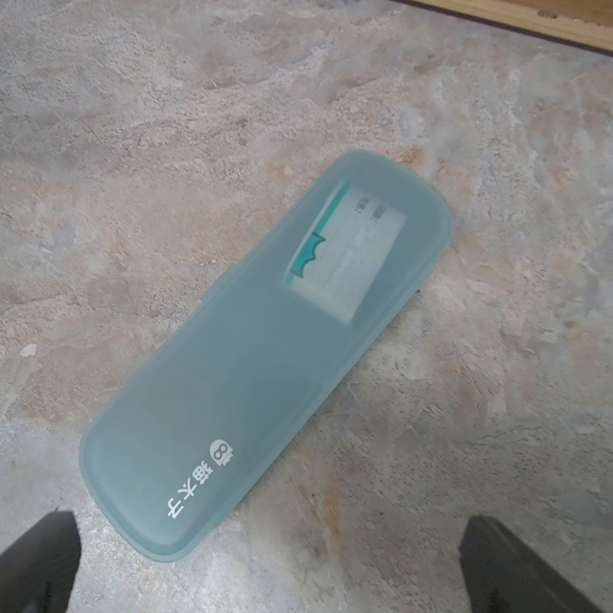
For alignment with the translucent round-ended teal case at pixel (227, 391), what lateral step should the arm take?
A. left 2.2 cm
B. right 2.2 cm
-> A. left 2.2 cm
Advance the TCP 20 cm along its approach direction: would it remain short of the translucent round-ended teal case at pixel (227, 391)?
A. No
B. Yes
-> A. No
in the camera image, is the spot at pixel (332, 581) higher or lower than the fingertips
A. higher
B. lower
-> B. lower
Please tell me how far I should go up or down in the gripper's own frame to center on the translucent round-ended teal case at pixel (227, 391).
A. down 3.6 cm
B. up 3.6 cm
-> A. down 3.6 cm
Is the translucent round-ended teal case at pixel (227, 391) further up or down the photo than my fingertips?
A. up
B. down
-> A. up
